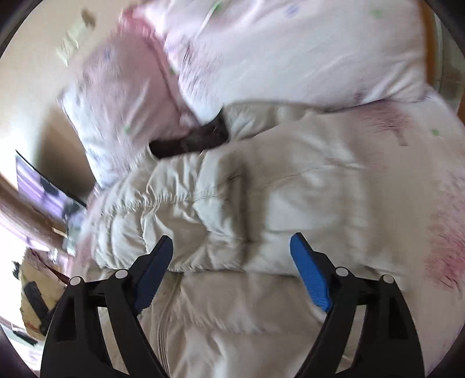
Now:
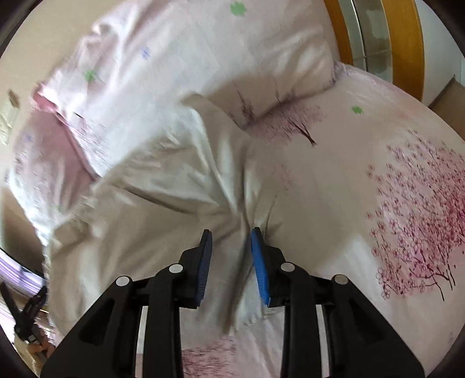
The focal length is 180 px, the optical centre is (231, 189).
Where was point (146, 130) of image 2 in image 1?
[269, 77]
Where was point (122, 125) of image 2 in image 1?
[244, 65]
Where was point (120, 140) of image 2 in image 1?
[235, 78]
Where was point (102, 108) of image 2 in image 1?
[223, 42]
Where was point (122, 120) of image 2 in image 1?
[245, 60]
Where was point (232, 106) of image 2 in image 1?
[350, 87]
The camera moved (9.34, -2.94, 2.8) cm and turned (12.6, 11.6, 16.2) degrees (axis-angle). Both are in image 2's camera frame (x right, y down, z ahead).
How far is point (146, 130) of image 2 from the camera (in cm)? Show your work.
In image 1: (269, 77)
Lens distortion: too large to triangulate
Depth ≈ 23.8 cm
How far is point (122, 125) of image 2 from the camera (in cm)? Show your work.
In image 1: (244, 65)
Lens distortion: too large to triangulate
Depth ≈ 23.0 cm
